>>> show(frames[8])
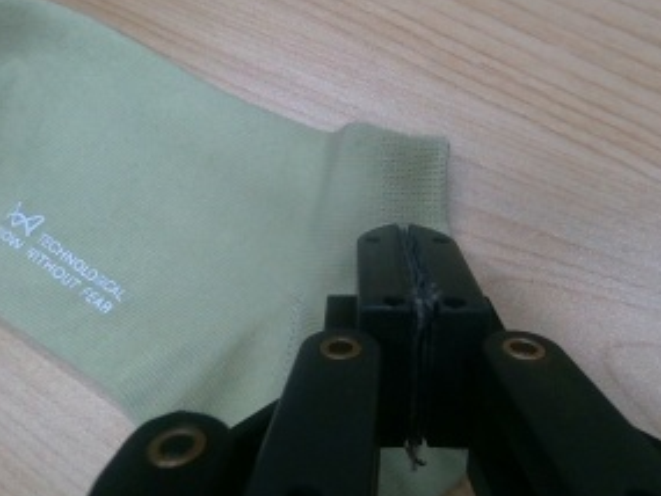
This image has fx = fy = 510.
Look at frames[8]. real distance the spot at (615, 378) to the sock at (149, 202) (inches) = 4.5
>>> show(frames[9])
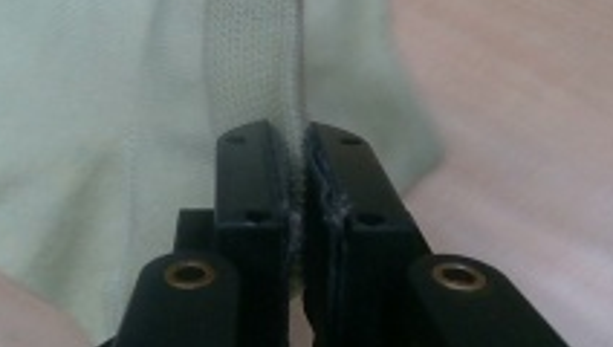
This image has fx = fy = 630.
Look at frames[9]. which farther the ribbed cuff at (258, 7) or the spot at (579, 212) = spot at (579, 212)
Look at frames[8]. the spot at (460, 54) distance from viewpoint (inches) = 5.3
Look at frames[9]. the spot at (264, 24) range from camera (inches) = 4.0
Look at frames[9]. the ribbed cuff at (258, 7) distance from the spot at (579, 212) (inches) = 5.1
